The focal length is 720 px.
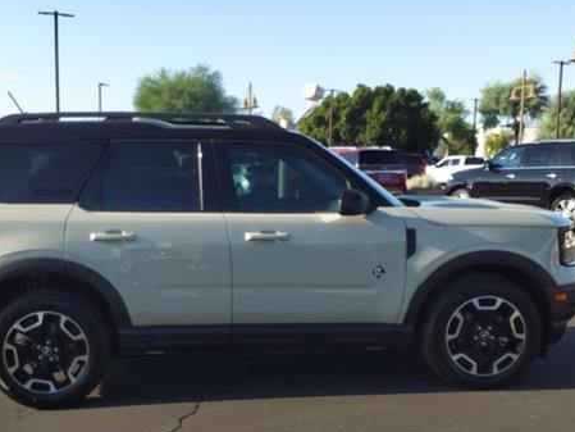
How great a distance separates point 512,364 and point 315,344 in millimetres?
1341

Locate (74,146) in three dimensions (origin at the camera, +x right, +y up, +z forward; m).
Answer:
(-1.37, 0.45, 4.62)

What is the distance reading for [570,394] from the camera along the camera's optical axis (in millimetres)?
4936

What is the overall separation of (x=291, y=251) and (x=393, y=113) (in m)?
52.0

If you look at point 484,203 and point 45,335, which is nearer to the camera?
point 45,335

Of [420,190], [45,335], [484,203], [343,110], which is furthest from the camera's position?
[343,110]

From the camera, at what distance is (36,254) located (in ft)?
14.6

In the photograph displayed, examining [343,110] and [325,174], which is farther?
[343,110]

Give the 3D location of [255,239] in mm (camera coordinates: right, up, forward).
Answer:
(-203, -146, 4569)

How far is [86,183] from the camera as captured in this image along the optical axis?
4594 millimetres

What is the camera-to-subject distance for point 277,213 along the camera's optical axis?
469cm

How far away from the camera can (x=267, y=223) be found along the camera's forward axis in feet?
15.1

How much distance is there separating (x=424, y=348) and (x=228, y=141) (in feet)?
6.20

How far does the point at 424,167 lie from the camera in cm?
3944

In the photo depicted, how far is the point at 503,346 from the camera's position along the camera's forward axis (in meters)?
4.88

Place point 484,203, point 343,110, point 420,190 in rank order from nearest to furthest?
point 484,203 < point 420,190 < point 343,110

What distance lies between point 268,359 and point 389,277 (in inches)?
57.9

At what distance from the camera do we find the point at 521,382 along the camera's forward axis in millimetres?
5133

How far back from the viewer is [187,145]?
4720 millimetres

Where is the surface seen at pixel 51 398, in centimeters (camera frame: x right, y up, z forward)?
(-152, -117, 454)

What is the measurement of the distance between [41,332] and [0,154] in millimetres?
1175

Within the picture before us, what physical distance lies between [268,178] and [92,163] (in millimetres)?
1143

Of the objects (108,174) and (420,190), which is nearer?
(108,174)
